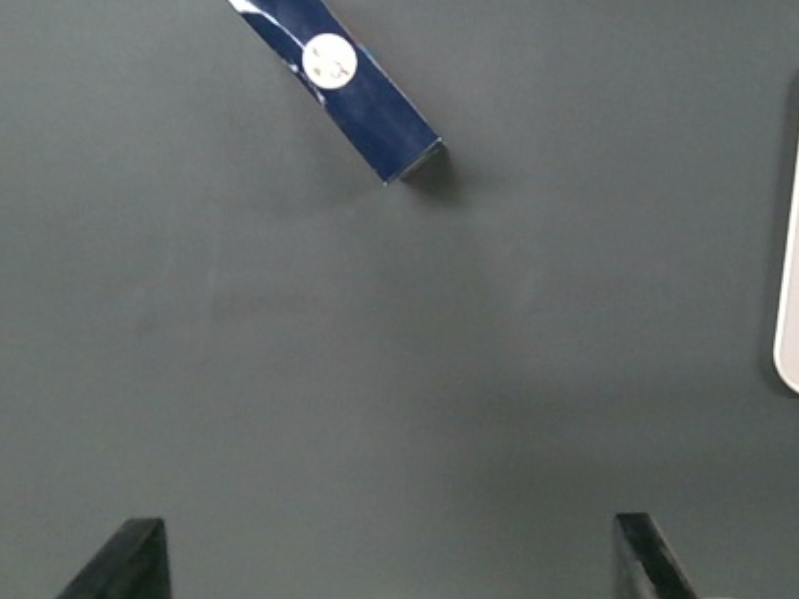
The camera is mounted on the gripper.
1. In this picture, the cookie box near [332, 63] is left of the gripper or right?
Left.
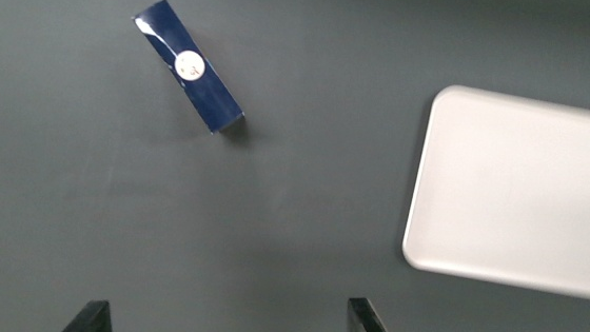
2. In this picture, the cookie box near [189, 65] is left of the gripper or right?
Left.
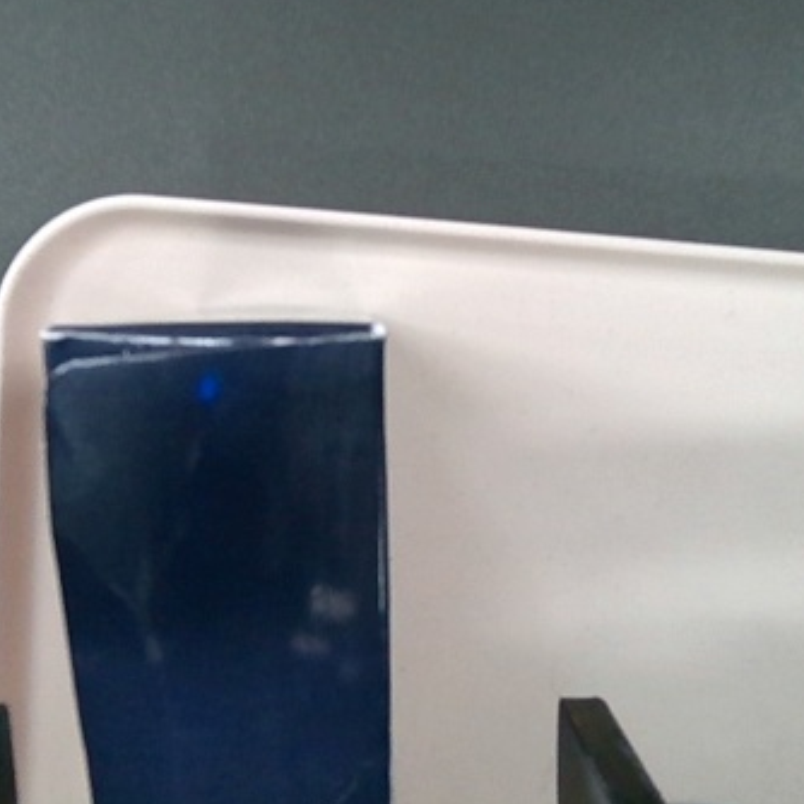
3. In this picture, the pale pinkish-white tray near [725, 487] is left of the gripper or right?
Right.
